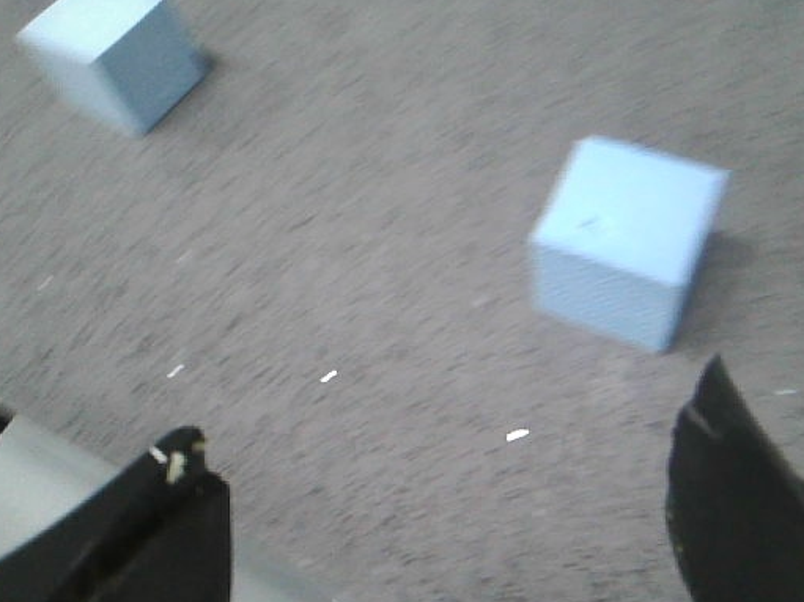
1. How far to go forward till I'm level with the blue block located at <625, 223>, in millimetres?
199
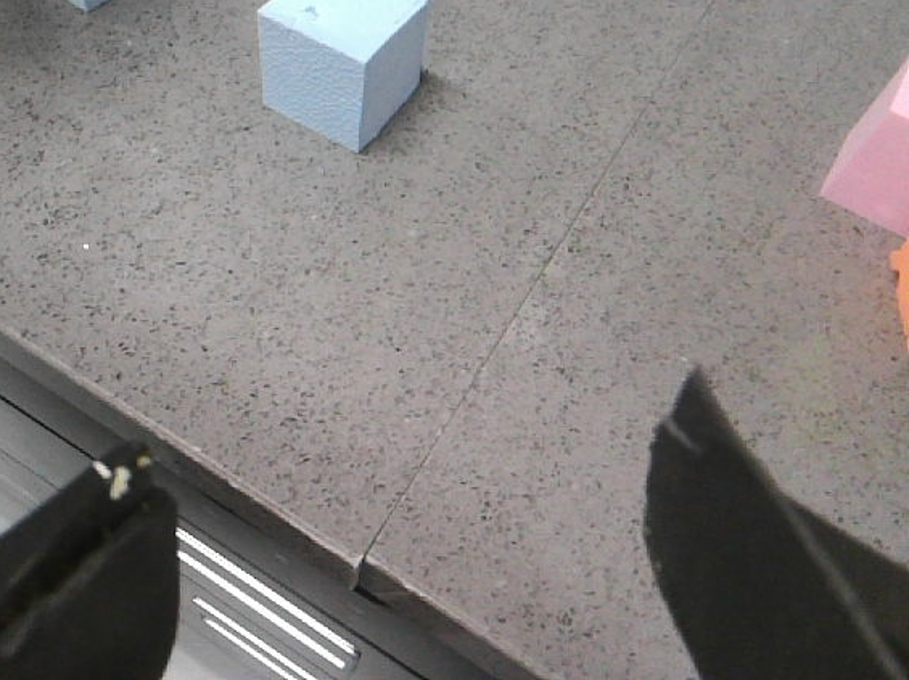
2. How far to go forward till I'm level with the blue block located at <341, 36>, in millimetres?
279
